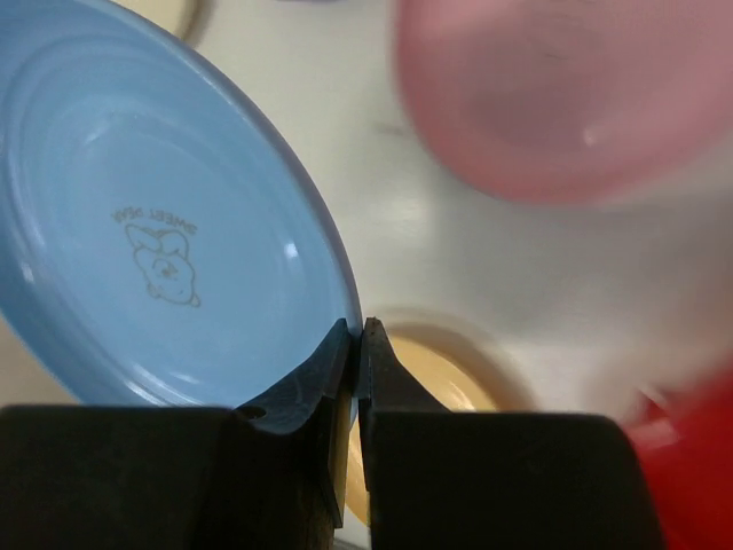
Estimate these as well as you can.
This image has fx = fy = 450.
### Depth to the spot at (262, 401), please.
8.1 centimetres

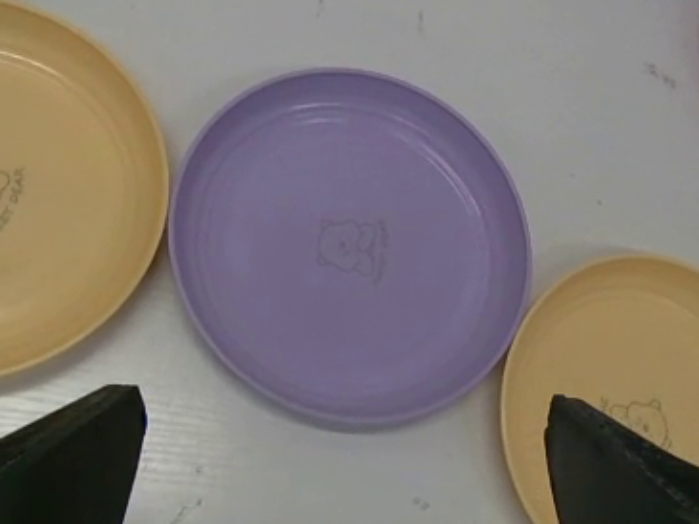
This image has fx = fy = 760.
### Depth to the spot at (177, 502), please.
36.4 centimetres

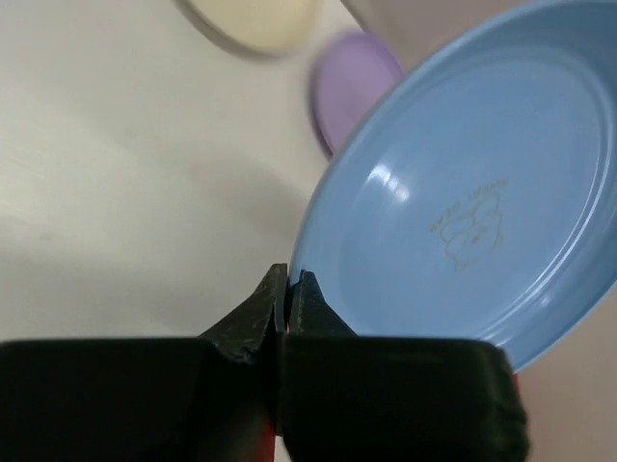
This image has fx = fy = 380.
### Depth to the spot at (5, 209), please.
26.6 centimetres

